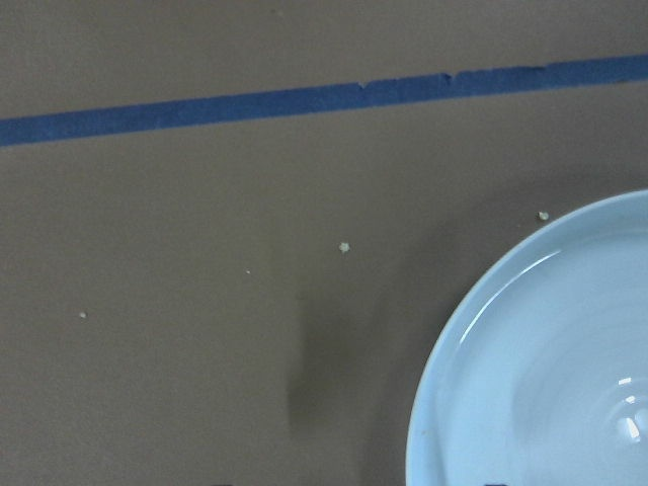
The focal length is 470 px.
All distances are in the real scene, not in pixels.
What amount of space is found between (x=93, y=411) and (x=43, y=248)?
0.061 meters

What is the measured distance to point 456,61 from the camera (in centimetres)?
17.2

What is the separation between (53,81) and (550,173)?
0.182 meters

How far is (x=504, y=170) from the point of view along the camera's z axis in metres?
0.172

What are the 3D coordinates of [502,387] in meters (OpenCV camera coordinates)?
(0.063, 0.050, 0.168)

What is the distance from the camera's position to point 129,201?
0.168 m

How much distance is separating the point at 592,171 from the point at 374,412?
12.0 centimetres

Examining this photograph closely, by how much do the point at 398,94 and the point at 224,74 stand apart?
0.063 m

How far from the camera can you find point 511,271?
164 mm

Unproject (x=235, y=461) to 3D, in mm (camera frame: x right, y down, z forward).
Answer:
(-32, 78, 171)

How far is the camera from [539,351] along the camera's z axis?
167 millimetres

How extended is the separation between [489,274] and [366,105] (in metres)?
0.074

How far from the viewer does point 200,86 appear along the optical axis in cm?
16.9

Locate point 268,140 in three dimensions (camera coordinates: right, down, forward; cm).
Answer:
(-2.0, -3.8, 16.9)

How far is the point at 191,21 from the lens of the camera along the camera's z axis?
168 mm

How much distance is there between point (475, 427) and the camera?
0.167 m

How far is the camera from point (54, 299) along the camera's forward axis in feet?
0.550

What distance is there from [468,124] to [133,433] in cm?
16.5
